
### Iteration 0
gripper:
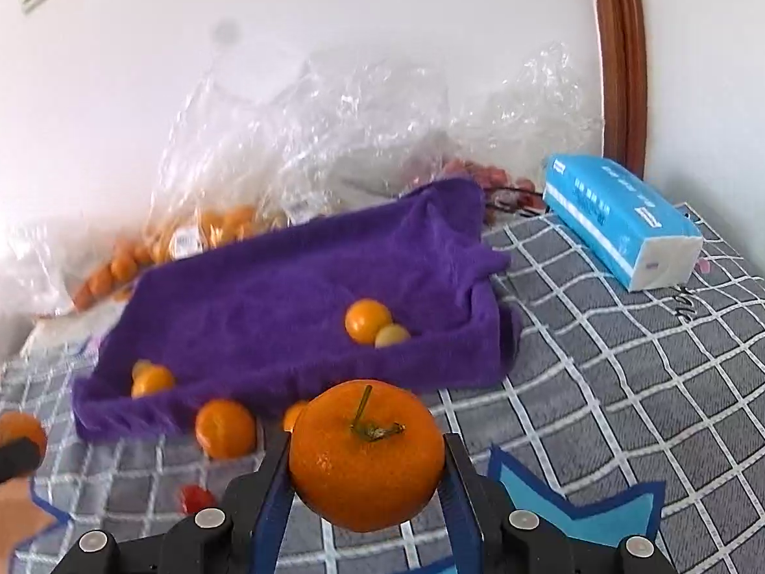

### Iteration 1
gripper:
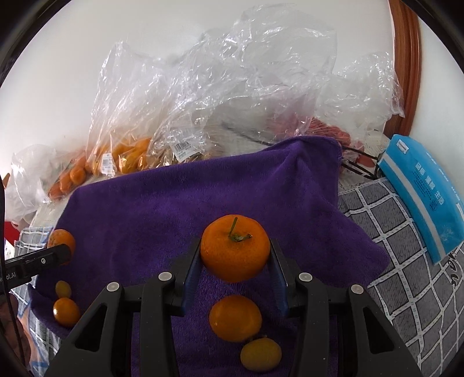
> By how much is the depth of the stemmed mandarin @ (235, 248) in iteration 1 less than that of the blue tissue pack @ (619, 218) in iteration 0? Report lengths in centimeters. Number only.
16.7

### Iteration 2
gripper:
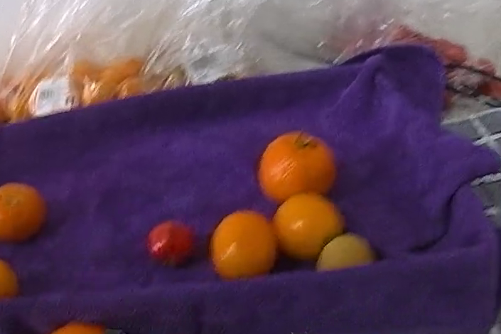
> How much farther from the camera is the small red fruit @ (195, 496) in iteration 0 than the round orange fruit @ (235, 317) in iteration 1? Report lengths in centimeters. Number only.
12.4
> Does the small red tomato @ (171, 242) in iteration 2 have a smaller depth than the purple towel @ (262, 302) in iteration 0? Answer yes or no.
Yes.
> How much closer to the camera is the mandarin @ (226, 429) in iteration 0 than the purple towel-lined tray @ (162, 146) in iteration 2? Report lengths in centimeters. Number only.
8.9
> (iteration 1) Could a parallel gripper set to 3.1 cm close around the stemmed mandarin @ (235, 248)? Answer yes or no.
No.
